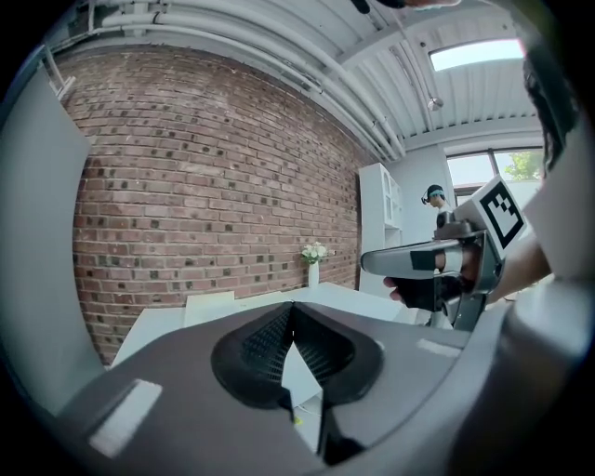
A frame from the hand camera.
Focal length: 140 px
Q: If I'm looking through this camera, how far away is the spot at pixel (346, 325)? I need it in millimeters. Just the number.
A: 71
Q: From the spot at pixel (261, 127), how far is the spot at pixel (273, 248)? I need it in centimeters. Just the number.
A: 84.0
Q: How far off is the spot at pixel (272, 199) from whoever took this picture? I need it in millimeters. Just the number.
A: 880
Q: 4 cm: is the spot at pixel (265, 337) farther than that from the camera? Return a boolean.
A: true
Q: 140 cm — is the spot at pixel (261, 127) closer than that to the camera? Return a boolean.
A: true
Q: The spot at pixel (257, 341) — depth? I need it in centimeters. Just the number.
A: 6.6
